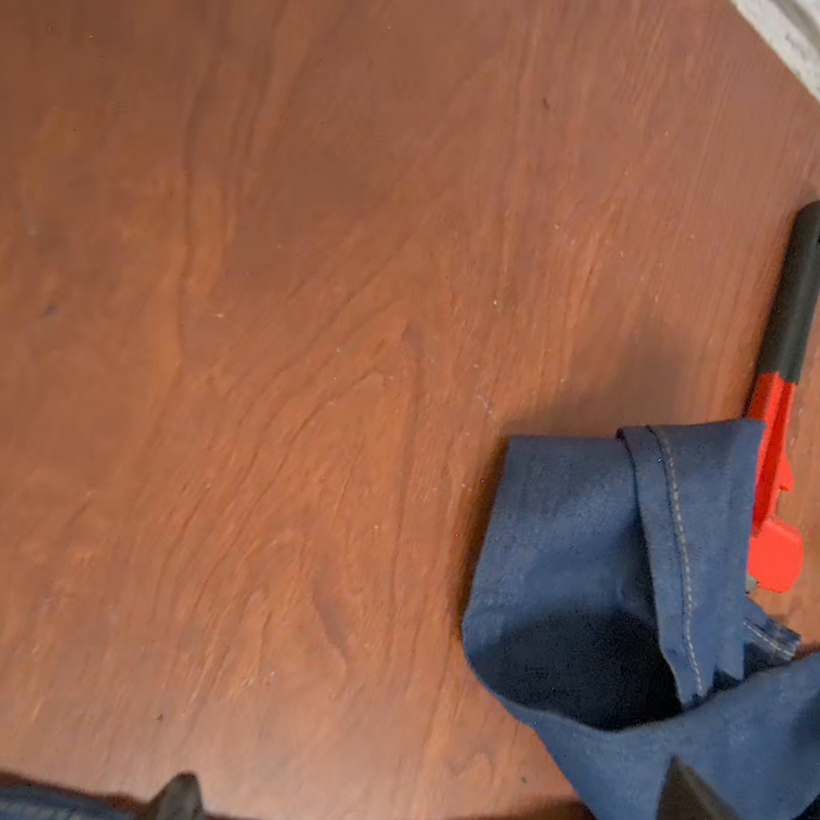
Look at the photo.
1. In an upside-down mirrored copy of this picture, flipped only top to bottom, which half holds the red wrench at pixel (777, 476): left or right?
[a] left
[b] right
b
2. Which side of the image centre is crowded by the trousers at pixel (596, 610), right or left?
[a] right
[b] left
a
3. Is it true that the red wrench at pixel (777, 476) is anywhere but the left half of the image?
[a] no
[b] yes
b
